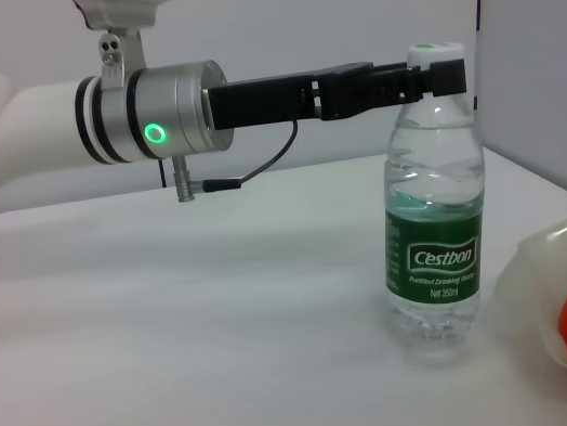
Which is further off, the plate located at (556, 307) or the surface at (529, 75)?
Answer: The surface at (529, 75)
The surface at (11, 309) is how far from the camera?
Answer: Roughly 53.8 cm
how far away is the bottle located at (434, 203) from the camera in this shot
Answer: Roughly 37.5 cm
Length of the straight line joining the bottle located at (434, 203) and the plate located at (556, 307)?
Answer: Roughly 12.8 cm
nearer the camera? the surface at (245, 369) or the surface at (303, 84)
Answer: The surface at (303, 84)
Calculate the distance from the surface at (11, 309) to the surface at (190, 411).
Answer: Roughly 21.5 cm
